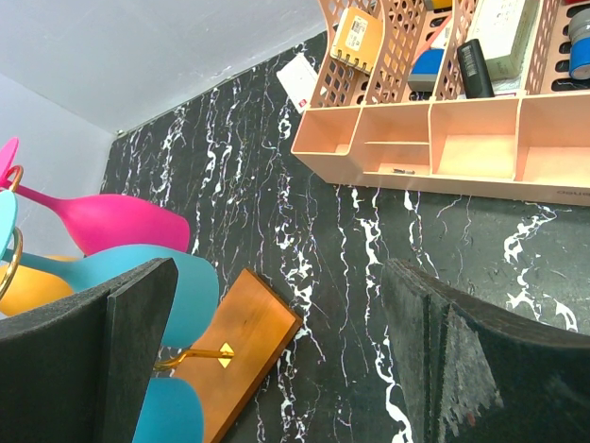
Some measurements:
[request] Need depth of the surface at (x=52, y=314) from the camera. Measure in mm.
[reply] 84
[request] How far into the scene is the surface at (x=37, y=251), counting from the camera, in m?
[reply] 0.808
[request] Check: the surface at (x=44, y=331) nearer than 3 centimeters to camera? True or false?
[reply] False.
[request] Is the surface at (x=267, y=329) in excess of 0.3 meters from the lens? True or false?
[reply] True.
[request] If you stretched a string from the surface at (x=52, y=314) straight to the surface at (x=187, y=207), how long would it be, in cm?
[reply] 62.4
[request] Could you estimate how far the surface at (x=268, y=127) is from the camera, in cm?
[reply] 64.0
